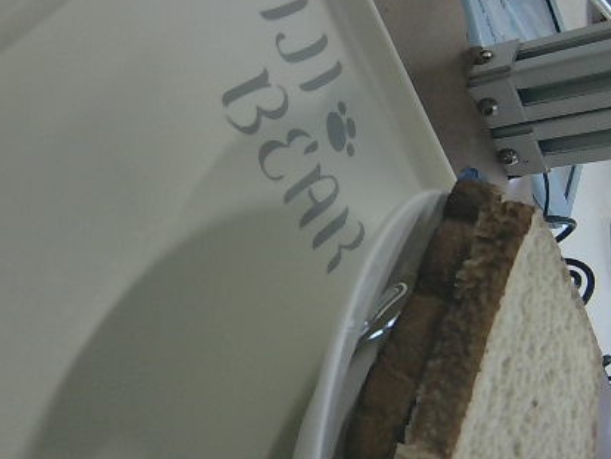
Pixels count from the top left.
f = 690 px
How far away does the spot at <261, 102> sit from the point where this was shot in centimeters? No need to be exact. Answer in a sentence.
Relative to the camera, the spot at <261, 102> sits at a depth of 22 cm.
How much distance separates the camera from the spot at <106, 118> in centimeters? No need to be exact. Answer in a sentence.
The estimated depth of the spot at <106, 118> from the camera is 17 cm.
The spot at <36, 148> — depth in centimeters? No need to be exact. Answer in a sentence.
The camera is separated from the spot at <36, 148> by 16 cm.
